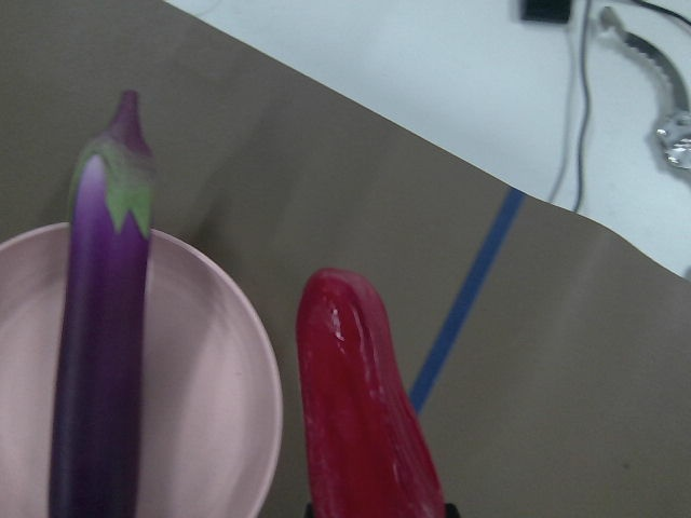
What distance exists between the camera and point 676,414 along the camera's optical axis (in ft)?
0.94

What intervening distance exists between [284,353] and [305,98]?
158 millimetres

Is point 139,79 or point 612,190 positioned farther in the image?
point 612,190

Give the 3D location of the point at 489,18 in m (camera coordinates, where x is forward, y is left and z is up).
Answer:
(0.420, -0.121, 0.203)

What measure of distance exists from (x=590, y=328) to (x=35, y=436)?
12.61 inches

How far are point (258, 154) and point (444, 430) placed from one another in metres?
0.20

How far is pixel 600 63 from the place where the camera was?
1.370 ft

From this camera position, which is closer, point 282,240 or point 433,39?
point 282,240

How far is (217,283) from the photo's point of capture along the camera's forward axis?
0.884ft

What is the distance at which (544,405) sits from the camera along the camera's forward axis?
28.5 cm

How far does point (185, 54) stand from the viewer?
31.9cm

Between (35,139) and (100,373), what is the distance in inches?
6.54

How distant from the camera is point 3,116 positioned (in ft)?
1.02

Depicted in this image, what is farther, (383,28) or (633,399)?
(383,28)

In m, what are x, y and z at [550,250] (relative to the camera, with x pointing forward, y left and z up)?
(0.300, -0.123, 0.006)

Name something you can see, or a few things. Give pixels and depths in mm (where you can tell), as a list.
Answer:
- dark red chili pepper (362, 411)
- purple eggplant (97, 324): 237 mm
- pale pink plate (216, 357): 280 mm

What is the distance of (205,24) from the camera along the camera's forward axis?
32.3cm

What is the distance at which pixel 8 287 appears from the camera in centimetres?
27.8
